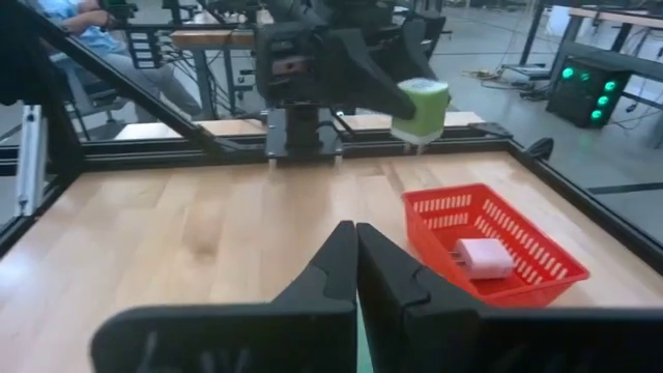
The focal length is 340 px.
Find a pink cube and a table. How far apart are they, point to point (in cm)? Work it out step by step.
Pink cube: at (484, 257), depth ≈ 34.3 cm
Table: at (342, 192), depth ≈ 49.6 cm
Gap across the image ≈ 15.4 cm
Depth gap = 49.6 - 34.3 = 15.3 cm
Straight-line distance = √(gap across the image² + depth gap²) = √(15.4² + 15.3²) = 21.7 cm
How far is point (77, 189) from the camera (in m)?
0.487
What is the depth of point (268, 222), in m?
0.434
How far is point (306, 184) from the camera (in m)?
0.510
